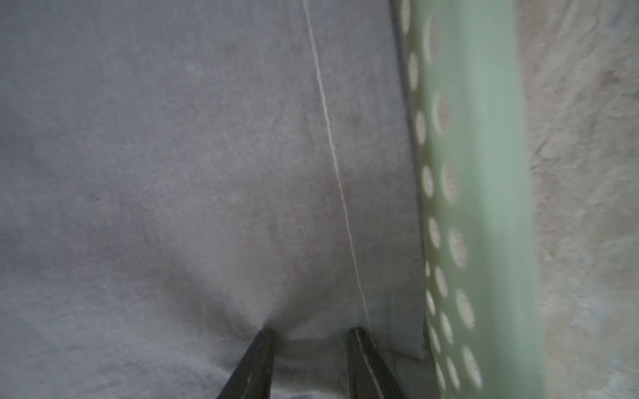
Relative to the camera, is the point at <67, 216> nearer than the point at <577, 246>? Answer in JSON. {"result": true}
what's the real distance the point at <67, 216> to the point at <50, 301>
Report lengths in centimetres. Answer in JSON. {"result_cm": 3.7}
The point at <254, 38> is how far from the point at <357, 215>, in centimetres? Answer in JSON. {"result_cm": 6.4}
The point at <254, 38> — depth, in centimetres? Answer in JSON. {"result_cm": 6.9}
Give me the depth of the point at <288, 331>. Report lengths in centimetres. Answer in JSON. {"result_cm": 9.4}
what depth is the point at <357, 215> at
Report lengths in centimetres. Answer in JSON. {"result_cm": 8.5}
